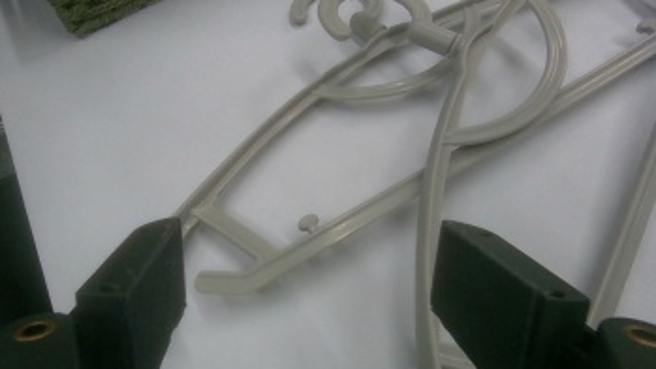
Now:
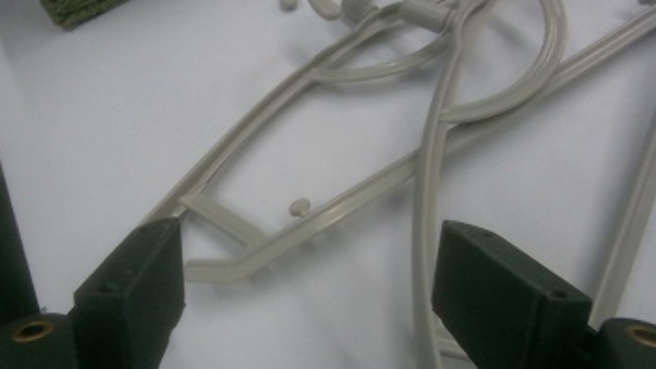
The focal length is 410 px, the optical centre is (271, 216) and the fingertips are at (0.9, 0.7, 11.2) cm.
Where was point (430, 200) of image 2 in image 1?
[434, 218]
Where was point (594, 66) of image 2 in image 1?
[595, 91]
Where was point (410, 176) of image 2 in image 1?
[416, 195]
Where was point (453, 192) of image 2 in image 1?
[457, 210]
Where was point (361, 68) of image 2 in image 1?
[369, 87]
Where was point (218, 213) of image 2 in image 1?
[229, 226]
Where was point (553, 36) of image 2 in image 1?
[555, 61]
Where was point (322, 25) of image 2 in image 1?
[331, 43]
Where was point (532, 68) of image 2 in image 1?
[535, 93]
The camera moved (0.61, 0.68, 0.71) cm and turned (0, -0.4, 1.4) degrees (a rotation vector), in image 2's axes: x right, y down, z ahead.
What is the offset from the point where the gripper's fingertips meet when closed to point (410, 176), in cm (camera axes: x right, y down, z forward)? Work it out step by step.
In image 1: (416, 195)
Lens distortion: small
With the camera's turn undone = (416, 195) rotated by (0, 0.4, -1.4) degrees = (419, 191)
Parallax in y = 191 − 176 = 15 px
Pixels from centre = 191 − 216 = -25 px
Depth = (focal length × move down − pixels from centre × move ahead) ÷ parallax = (410 × 0.68 − (-25) × 0.71) ÷ 15 = (278.8 − (-17.75)) ÷ 15 = 296.55 ÷ 15 = 19.8 cm
Right of the camera = (x − centre x) × depth ÷ focal length = (410 − 271) × 19.8 ÷ 410 = 6.7 cm
Down from the camera = (y − centre y) × depth ÷ focal length = (176 − 216) × 19.8 ÷ 410 = -1.9 cm
Offset = (right, down, depth) − fingertips = (6.7, -1.9, 19.8) − (0.9, 0.7, 11.2) = (5.8, -2.6, 8.6) cm
Would closing now pinch that exact spot? no
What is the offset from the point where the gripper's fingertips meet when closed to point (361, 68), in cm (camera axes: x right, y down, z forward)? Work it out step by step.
In image 1: (369, 87)
Lens distortion: small
With the camera's turn undone = (369, 87) rotated by (0, 0.4, -1.4) degrees = (369, 84)
Parallax in y = 84 − 68 = 16 px
Pixels from centre = 84 − 216 = -132 px
Depth = (focal length × move down − pixels from centre × move ahead) ÷ parallax = (410 × 0.68 − (-132) × 0.71) ÷ 16 = (278.8 − (-93.72)) ÷ 16 = 372.52 ÷ 16 = 23.3 cm
Right of the camera = (x − centre x) × depth ÷ focal length = (361 − 271) × 23.3 ÷ 410 = 5.1 cm
Down from the camera = (y − centre y) × depth ÷ focal length = (68 − 216) × 23.3 ÷ 410 = -8.4 cm
Offset = (right, down, depth) − fingertips = (5.1, -8.4, 23.3) − (0.9, 0.7, 11.2) = (4.2, -9.1, 12.1) cm
Would closing now pinch that exact spot? no
